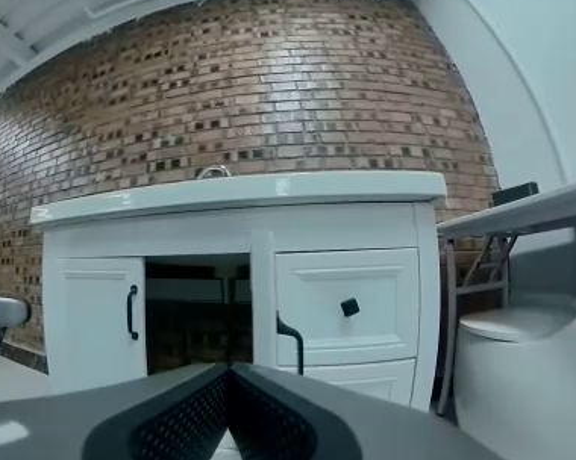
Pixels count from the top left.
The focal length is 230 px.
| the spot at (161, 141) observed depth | 38.1 inches |
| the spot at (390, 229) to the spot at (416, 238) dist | 2.3 inches |
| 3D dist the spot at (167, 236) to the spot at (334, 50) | 49.6 inches |
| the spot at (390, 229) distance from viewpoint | 17.8 inches |
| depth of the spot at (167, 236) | 17.0 inches |
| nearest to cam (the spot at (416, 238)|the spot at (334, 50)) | The spot at (416, 238) |
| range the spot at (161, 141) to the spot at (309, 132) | 27.3 inches |
